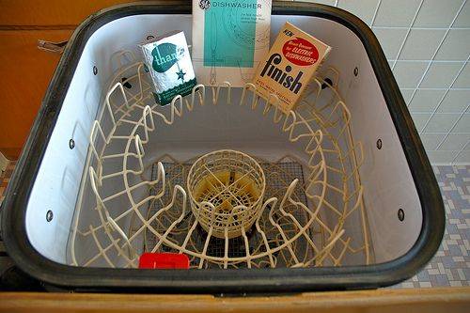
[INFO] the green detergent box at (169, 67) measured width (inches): 3.0
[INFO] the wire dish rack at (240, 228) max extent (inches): 19.8
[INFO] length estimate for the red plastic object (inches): 2.7
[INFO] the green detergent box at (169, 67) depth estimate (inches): 34.4
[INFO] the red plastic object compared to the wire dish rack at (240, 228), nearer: red plastic object
